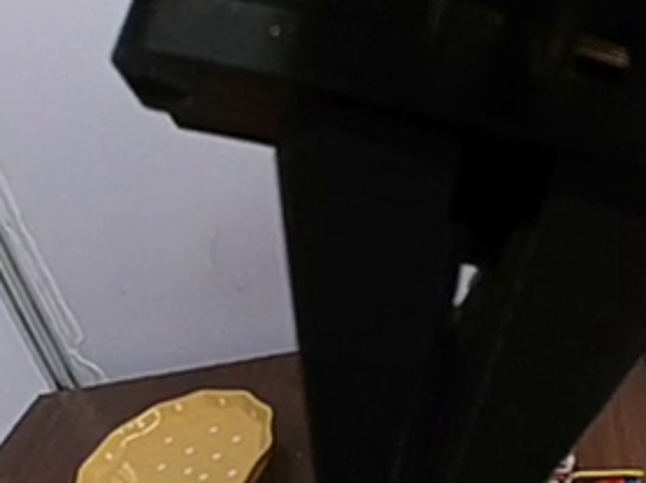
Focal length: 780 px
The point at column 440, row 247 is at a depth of 8.2 cm.
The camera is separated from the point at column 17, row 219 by 89.8 cm.
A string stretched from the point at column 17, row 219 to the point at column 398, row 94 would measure 89.9 cm.
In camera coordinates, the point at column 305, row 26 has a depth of 8.3 cm.
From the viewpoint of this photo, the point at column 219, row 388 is 78.9 cm away.
